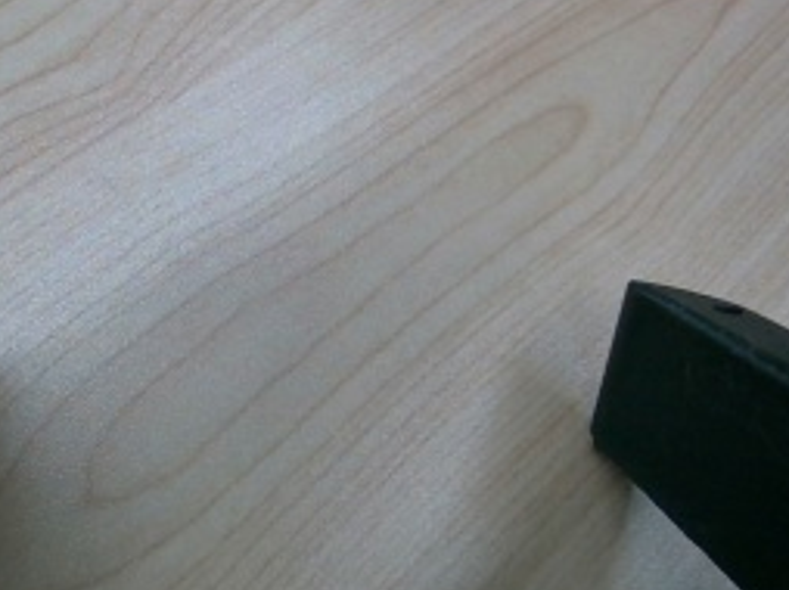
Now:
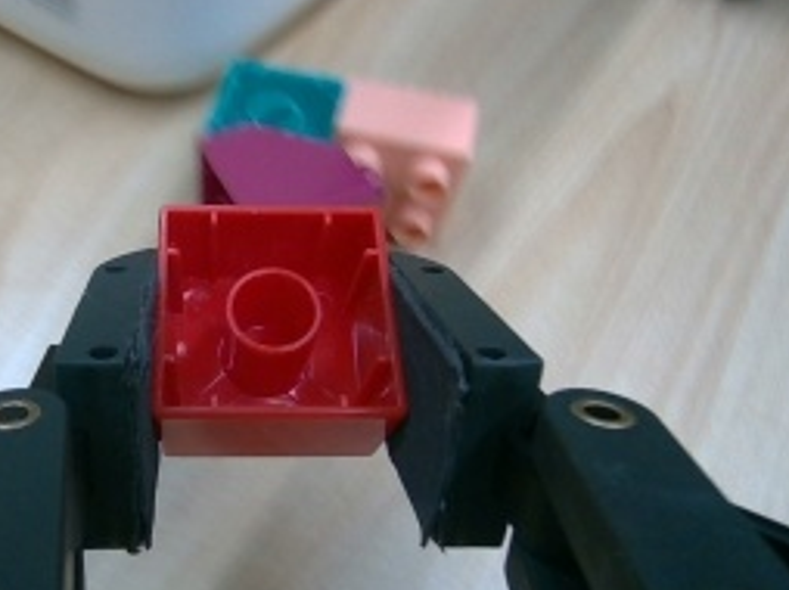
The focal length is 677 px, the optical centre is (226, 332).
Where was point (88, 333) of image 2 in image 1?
on the gripper
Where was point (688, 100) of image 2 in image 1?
out of view
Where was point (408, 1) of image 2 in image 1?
out of view
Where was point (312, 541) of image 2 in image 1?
[565, 20]
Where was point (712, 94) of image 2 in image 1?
out of view
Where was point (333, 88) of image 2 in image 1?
out of view
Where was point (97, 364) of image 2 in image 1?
on the gripper
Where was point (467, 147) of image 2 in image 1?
out of view
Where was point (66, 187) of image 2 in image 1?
out of view
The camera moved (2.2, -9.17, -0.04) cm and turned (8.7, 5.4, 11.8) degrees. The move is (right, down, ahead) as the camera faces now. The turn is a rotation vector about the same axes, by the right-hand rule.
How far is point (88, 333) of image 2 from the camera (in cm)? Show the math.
Same point in image 1: it moves with the camera, so can't triangulate
Depth ≈ 8.4 cm
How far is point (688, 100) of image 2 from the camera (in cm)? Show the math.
Same point in image 1: out of view, so can't triangulate
Depth ≈ 20.7 cm
